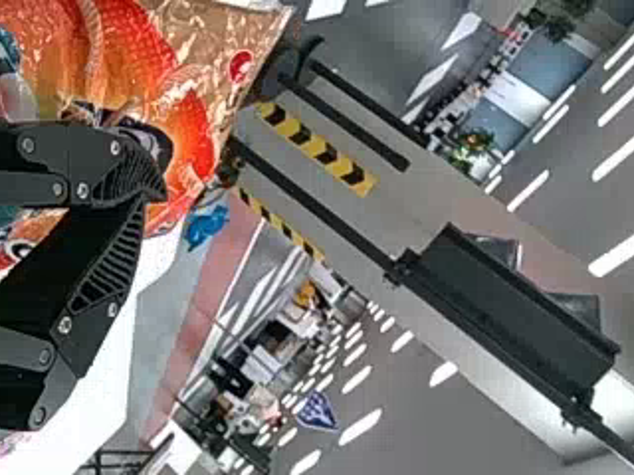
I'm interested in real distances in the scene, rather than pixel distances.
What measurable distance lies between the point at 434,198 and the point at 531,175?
7.507 metres

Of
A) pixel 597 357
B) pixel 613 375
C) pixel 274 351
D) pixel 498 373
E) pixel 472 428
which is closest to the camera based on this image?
pixel 597 357

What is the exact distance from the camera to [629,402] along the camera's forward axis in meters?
2.185

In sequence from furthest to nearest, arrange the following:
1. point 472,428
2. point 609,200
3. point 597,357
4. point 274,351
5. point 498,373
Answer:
1. point 274,351
2. point 609,200
3. point 472,428
4. point 498,373
5. point 597,357

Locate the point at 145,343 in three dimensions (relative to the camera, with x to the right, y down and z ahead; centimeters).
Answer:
(-153.6, 95.2, 379.1)

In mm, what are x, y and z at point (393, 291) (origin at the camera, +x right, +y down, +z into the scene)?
(461, 331, 2635)

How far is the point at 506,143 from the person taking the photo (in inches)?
527.47

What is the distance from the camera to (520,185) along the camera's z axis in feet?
29.924

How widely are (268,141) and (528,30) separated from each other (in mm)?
11913

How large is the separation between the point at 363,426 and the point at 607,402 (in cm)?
519.6

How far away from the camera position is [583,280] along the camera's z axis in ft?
8.677

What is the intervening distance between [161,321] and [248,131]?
2.070 meters

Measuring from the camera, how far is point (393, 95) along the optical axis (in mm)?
5424

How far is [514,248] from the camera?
66.55 inches

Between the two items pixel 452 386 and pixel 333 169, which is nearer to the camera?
pixel 333 169

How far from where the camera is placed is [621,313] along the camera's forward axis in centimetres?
254.7

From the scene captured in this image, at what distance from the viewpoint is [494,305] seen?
1539 mm

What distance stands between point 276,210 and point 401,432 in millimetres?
3926

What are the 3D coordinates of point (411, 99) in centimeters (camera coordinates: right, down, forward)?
(145.5, -214.0, 670.3)

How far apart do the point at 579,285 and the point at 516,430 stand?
1418 mm

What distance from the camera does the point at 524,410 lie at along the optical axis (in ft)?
8.488

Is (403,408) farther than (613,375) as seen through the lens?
Yes
